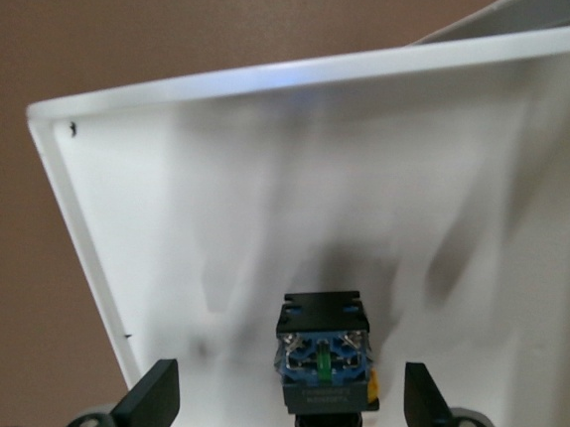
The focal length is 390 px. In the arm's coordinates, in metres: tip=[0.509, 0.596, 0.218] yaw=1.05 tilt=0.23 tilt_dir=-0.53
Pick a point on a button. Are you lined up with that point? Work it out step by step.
Button: pixel (326, 382)
Where the gripper would land: (294, 369)
Offset right in the picture ~ 0.013 m
Offset up in the picture ~ 0.009 m (measured parallel to the ground, though from here the point appears below the landing spot)
Picture right, in the arm's axes = (cos(yaw), sin(yaw)) = (cos(1.05), sin(1.05)) = (0.498, 0.867)
Picture up, in the arm's axes = (-sin(yaw), cos(yaw)) = (-0.867, 0.498)
Move = offset right * picture right + offset up * picture up = 0.013 * (0.498, 0.867) + 0.009 * (-0.867, 0.498) = (-0.001, 0.016) m
New position = tip + move = (0.509, 0.596) + (-0.001, 0.016) = (0.508, 0.612) m
Distance to move = sqrt((-0.001)**2 + 0.016**2) = 0.016 m
Lined up (within 0.02 m)? 0.016 < 0.02, so yes
